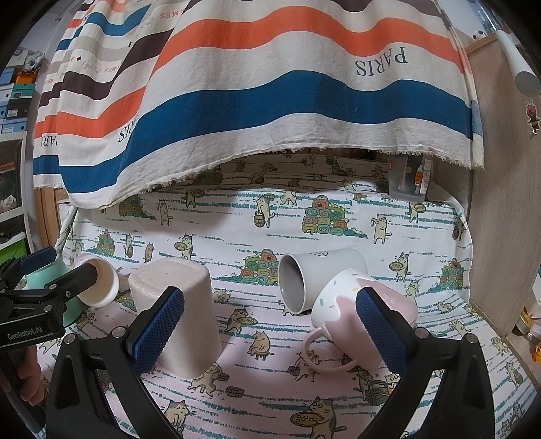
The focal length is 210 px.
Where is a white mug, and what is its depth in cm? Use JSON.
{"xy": [303, 275], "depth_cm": 23.5}
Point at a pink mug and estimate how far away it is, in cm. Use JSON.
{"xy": [335, 319], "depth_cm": 17.7}
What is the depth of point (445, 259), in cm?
30.0
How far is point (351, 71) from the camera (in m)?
0.268
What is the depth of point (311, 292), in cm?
23.2
